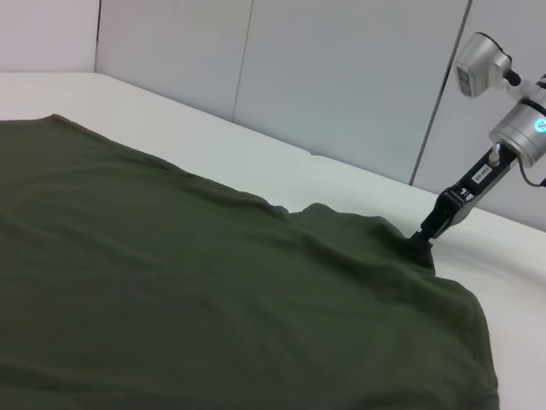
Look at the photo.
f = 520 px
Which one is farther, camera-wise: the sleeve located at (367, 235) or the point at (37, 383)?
the sleeve located at (367, 235)
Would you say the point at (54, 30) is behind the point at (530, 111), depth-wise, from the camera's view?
yep
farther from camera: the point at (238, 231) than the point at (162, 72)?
nope
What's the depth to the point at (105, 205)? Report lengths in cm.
56.5 cm
